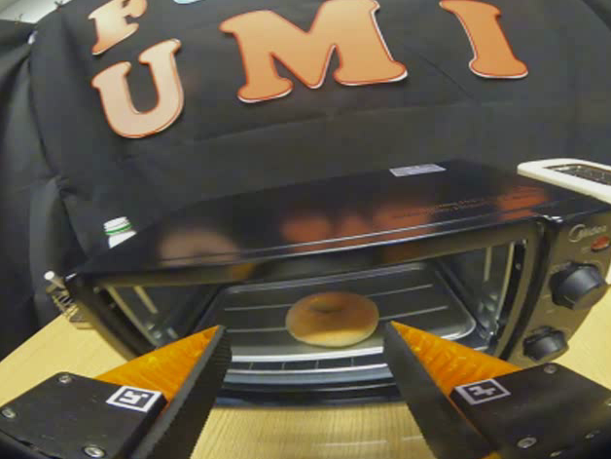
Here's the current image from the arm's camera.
Camera distance of the spot at pixel (x=256, y=419)? [millimeters]
Answer: Maybe 241mm.
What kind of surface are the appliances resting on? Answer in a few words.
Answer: A light wooden tabletop
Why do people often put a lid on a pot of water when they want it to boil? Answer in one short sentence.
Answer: A lid keeps the heat in, so the water boils sooner.
What's the depth to the spot at pixel (x=481, y=131)? [millimeters]
Answer: Estimated at 519mm.
Given the toaster oven at (x=353, y=248) and the spot at pixel (x=464, y=333), return the one closer to the camera.
Answer: The toaster oven at (x=353, y=248) is in front.
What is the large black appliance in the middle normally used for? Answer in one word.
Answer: Baking
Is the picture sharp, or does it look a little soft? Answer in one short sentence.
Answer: The picture looks a little soft, with fine details slightly blurred.
